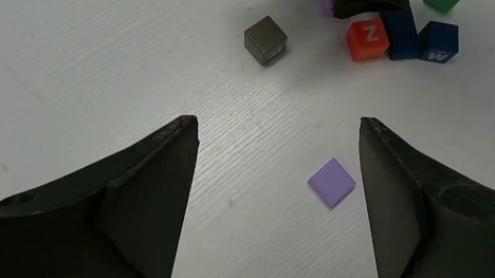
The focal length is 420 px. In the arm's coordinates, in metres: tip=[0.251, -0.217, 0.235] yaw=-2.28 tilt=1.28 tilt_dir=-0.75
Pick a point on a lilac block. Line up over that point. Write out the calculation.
Lilac block: at (331, 183)
Going straight down, the gripper lands at: (250, 197)
Gap right in the image ~ 0.068 m
Gap up in the image ~ 0.011 m
Image right, in the arm's axes = (cos(yaw), sin(yaw)) = (cos(-2.28), sin(-2.28)) = (-0.651, -0.759)
Image up, in the arm's axes = (-sin(yaw), cos(yaw)) = (0.759, -0.651)
Move = gap right * image right + gap up * image up = 0.068 * (-0.651, -0.759) + 0.011 * (0.759, -0.651) = (-0.036, -0.059) m
Goal = tip + move = (0.251, -0.217) + (-0.036, -0.059) = (0.215, -0.276) m
Distance to move = sqrt((-0.036)**2 + (-0.059)**2) = 0.069 m
Lined up already (within 0.02 m)? 0.069 >= 0.02, so no
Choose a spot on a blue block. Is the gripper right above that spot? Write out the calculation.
Blue block: at (439, 38)
Going straight down, the gripper lands at: (250, 197)
Gap right in the image ~ 0.171 m
Gap up in the image ~ 0.145 m
Image right, in the arm's axes = (cos(yaw), sin(yaw)) = (cos(-2.28), sin(-2.28)) = (-0.651, -0.759)
Image up, in the arm's axes = (-sin(yaw), cos(yaw)) = (0.759, -0.651)
Move = gap right * image right + gap up * image up = 0.171 * (-0.651, -0.759) + 0.145 * (0.759, -0.651) = (-0.001, -0.224) m
Goal = tip + move = (0.251, -0.217) + (-0.001, -0.224) = (0.250, -0.441) m
Distance to move = sqrt((-0.001)**2 + (-0.224)**2) = 0.224 m
Lined up (within 0.02 m)? 0.224 >= 0.02, so no
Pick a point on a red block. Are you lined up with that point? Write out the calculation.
Red block: at (366, 37)
Going straight down, the gripper lands at: (250, 197)
Gap right in the image ~ 0.099 m
Gap up in the image ~ 0.142 m
Image right, in the arm's axes = (cos(yaw), sin(yaw)) = (cos(-2.28), sin(-2.28)) = (-0.651, -0.759)
Image up, in the arm's axes = (-sin(yaw), cos(yaw)) = (0.759, -0.651)
Move = gap right * image right + gap up * image up = 0.099 * (-0.651, -0.759) + 0.142 * (0.759, -0.651) = (0.043, -0.168) m
Goal = tip + move = (0.251, -0.217) + (0.043, -0.168) = (0.294, -0.385) m
Distance to move = sqrt(0.043**2 + (-0.168)**2) = 0.173 m
Lined up (within 0.02 m)? 0.173 >= 0.02, so no
